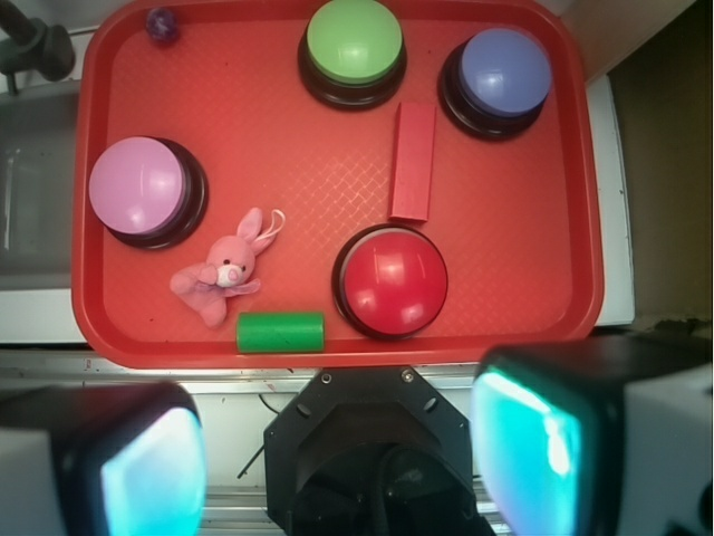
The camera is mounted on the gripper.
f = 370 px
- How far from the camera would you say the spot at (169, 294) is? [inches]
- 11.0 inches.
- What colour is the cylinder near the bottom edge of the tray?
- Green
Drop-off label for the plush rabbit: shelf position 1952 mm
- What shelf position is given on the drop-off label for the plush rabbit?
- 1952 mm
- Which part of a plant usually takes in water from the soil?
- The roots
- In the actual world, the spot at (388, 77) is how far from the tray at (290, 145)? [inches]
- 3.6 inches.
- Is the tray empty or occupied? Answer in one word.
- Occupied
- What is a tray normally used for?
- It is used for holding or carrying things together.
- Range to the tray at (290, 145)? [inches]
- 11.4 inches.
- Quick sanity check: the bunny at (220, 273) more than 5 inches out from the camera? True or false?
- True.
